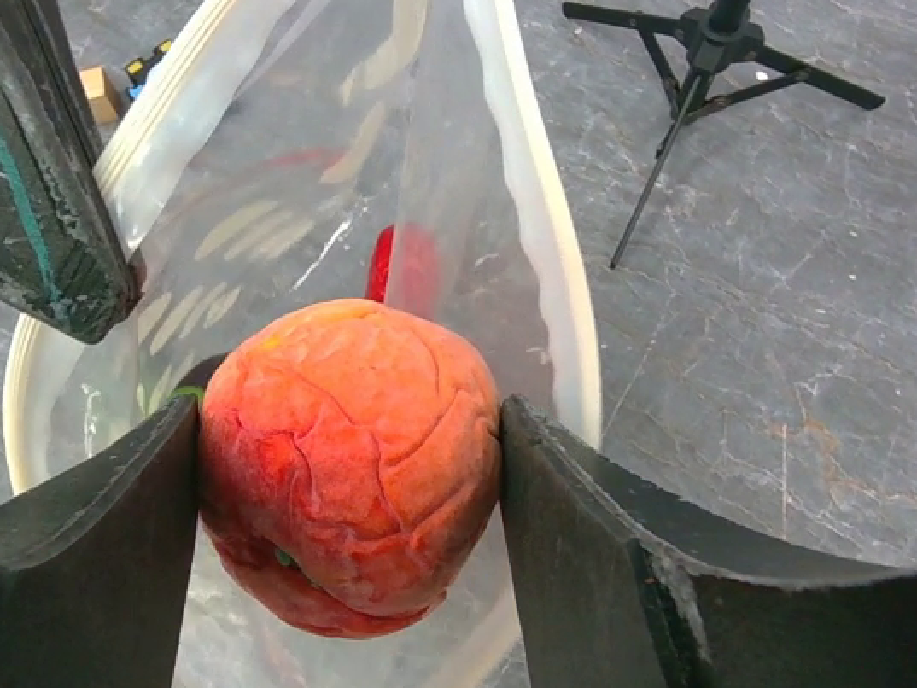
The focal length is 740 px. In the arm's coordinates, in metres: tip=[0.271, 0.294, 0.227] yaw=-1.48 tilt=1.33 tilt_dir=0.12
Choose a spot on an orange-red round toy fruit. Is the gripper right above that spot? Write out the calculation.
Orange-red round toy fruit: pixel (349, 405)
Going straight down, the gripper lands at: (350, 409)
Offset right in the image ≈ 0.003 m
Offset up in the image ≈ -0.008 m
Image right, in the arm's axes = (cos(yaw), sin(yaw)) = (cos(-1.48), sin(-1.48)) = (0.091, -0.996)
Image up, in the arm's axes = (-sin(yaw), cos(yaw)) = (0.996, 0.091)
Move = offset right × image right + offset up × image up = 0.003 × (0.091, -0.996) + (-0.008) × (0.996, 0.091) = (-0.008, -0.004) m
New position = tip + move = (0.271, 0.294) + (-0.008, -0.004) = (0.263, 0.290) m
Length of the move = √((-0.008)² + (-0.004)²) = 0.009 m
Lined up (within 0.02 m)? 0.009 < 0.02, so yes
